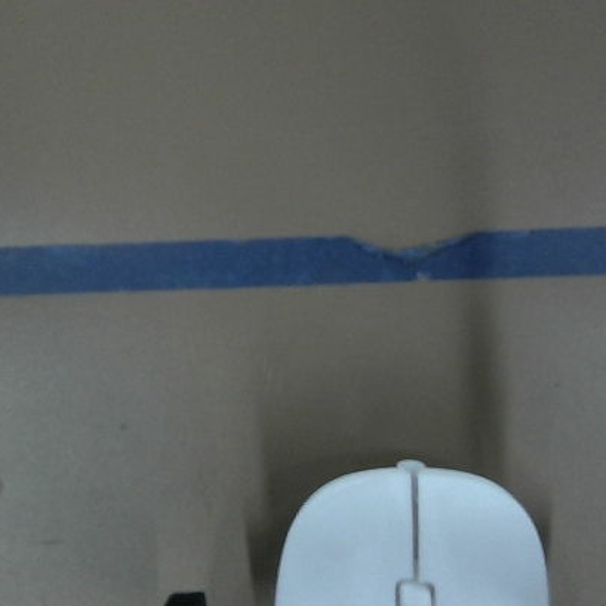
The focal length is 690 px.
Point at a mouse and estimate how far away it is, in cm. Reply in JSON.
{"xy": [412, 588], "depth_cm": 14.0}
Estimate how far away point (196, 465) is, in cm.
15.4
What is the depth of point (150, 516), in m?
0.156
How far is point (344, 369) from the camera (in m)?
0.150
